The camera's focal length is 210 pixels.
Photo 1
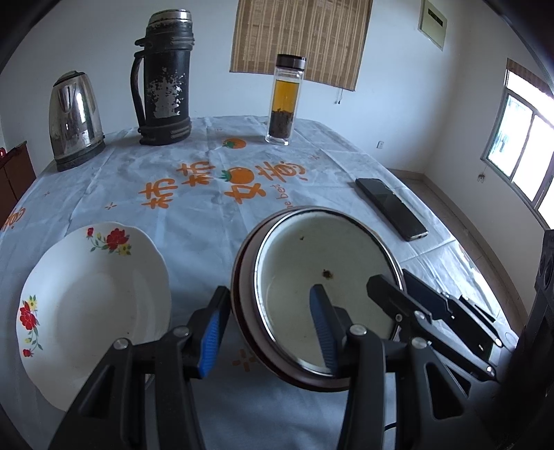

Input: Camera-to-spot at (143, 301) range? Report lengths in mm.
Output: 144 mm
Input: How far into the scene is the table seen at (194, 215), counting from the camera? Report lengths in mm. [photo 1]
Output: 254 mm
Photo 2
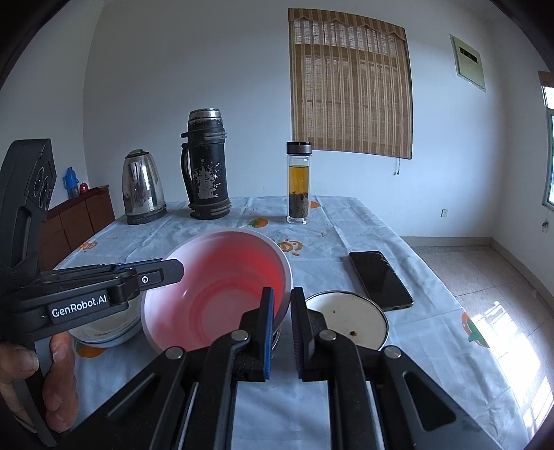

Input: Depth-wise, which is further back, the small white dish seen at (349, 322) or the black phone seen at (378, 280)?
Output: The black phone
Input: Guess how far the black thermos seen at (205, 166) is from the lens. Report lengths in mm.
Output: 547 mm
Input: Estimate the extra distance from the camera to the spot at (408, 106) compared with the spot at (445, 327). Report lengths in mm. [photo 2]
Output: 1229 mm
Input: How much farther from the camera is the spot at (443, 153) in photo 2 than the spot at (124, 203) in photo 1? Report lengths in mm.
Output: 1339 mm
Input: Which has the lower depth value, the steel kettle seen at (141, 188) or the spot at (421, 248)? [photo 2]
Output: The steel kettle seen at (141, 188)
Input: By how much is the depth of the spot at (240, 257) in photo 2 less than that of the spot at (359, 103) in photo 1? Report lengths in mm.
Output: 1505 mm
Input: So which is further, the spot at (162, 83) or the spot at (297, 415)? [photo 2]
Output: The spot at (162, 83)
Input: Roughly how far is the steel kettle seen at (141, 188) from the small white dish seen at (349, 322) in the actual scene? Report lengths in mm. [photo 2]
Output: 693 mm
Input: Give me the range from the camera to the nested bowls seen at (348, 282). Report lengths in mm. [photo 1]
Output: 156 mm
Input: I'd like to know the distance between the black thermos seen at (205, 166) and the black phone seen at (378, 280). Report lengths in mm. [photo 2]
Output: 512 mm
